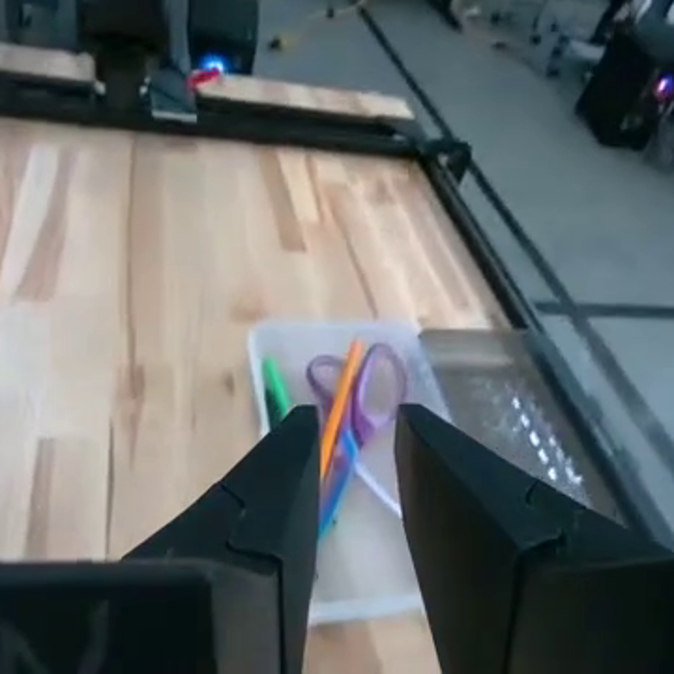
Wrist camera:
Operator: To place the purple-handled scissors at (380, 380) at the green pen at (276, 395), which direction across the image would it travel, left or right?
a. left
b. right
Robot: a. left
Operator: To move the purple-handled scissors at (380, 380) onto the spot where the orange stick at (356, 345) is, which way and how far in camera left/right, up/down and forward/back?
a. 1.9 centimeters left, 2.7 centimeters up, 0.2 centimeters back
b. 1.9 centimeters left, 2.7 centimeters down, 0.2 centimeters back
Robot: a. 1.9 centimeters left, 2.7 centimeters up, 0.2 centimeters back
